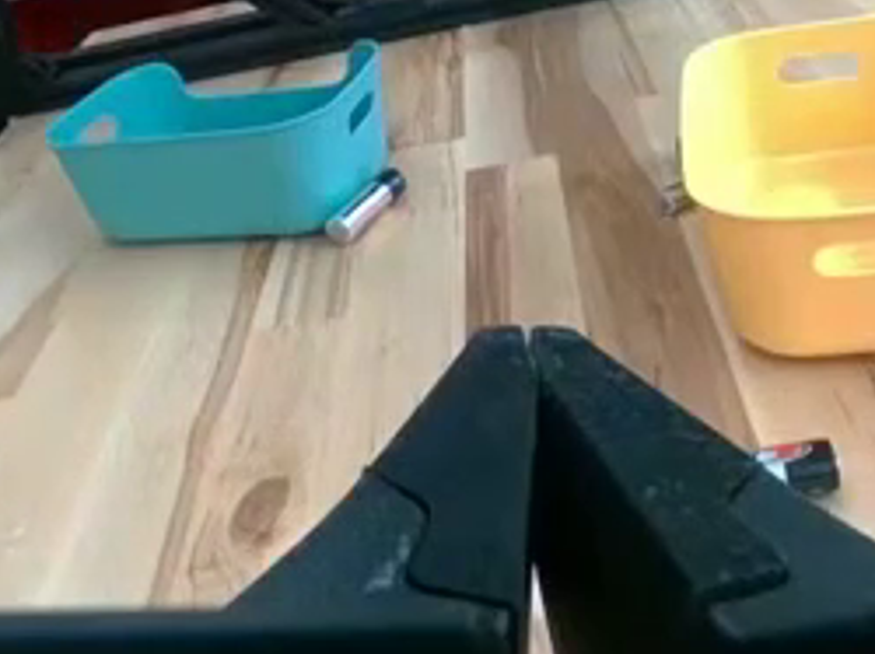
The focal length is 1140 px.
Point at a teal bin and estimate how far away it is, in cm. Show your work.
Location: (194, 166)
Endpoints: (63, 165), (383, 133)
Apparent size = √((383 - 63)² + (165 - 133)²) = 322 px
Actual size ≈ 15.0 cm
Depth = focal length · actual size / apparent size = 1140 · 15.0 / 322 = 53.1 cm
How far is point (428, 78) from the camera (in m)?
0.673
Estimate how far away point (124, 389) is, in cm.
43.9
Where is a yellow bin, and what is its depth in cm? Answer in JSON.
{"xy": [841, 113], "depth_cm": 45.2}
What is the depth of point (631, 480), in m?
0.072
